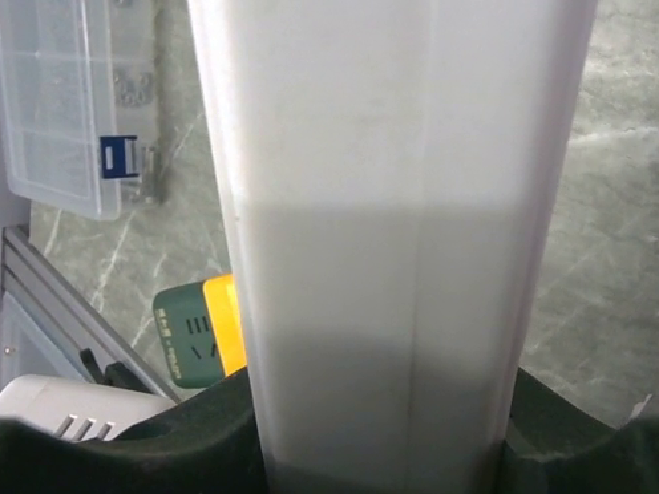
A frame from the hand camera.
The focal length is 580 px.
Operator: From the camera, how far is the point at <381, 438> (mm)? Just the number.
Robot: 72
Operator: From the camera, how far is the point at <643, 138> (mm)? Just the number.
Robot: 199
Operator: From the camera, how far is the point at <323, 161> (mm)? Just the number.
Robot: 55
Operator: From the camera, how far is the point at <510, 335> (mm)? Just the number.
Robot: 64
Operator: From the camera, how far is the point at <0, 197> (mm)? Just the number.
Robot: 582
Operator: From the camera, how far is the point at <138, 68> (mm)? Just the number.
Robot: 388
